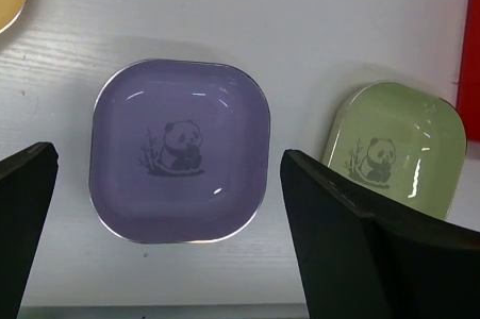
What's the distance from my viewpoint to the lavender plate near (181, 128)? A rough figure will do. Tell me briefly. About 14 inches.
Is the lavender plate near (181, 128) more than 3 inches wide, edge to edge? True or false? True.
